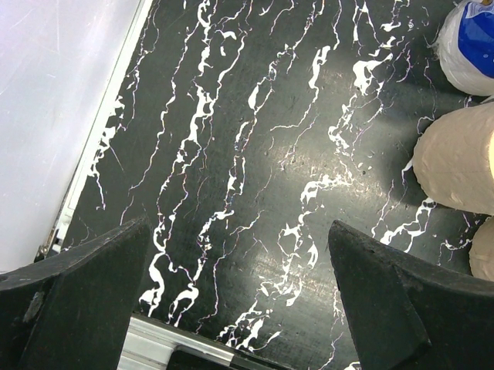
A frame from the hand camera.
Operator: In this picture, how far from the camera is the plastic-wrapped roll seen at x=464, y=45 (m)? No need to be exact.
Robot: 0.29 m.
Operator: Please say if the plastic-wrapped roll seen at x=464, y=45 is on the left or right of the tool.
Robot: Right.
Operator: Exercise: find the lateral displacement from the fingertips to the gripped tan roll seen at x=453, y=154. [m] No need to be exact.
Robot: Right: 0.20 m.
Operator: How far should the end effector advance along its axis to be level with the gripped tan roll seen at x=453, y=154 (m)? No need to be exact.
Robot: 0.13 m.
